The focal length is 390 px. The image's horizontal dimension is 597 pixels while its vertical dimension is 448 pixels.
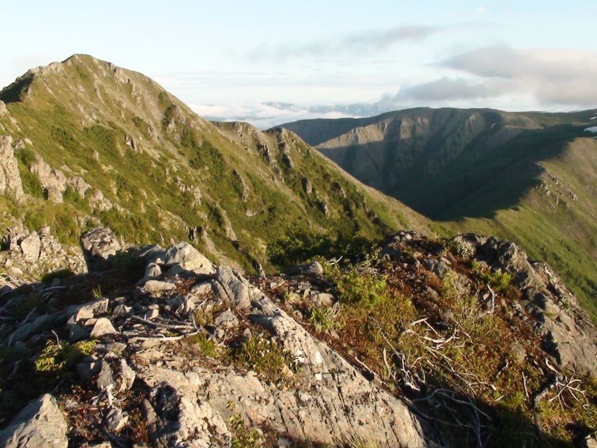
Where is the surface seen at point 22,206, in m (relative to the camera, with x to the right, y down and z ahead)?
(-55.11, -3.40, 77.81)

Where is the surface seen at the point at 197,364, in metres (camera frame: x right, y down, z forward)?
(-2.26, 3.13, 8.70)

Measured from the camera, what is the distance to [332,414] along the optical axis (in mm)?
9086

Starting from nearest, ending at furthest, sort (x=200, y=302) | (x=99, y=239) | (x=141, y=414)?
(x=141, y=414) → (x=200, y=302) → (x=99, y=239)

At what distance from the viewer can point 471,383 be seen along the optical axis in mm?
11766

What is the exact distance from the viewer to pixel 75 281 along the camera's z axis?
1398 cm

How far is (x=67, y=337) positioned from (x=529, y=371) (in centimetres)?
1386

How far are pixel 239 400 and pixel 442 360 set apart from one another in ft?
23.5

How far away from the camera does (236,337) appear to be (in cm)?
997

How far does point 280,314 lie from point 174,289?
3267mm

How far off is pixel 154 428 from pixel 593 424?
12725 millimetres

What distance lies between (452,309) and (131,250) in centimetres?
1260

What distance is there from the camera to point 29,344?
9.27 metres

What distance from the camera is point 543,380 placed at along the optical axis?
42.1ft

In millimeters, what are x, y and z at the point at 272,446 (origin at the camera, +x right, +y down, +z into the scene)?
(-523, 4410, 7758)

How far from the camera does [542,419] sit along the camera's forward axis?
11461 millimetres

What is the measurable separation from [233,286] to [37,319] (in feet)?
17.4

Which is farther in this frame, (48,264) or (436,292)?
(48,264)

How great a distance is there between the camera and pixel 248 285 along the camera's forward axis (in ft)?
39.8

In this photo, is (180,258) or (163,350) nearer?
(163,350)

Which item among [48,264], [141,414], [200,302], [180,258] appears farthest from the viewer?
[48,264]

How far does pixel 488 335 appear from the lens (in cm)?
1393

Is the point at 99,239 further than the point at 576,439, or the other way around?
the point at 99,239
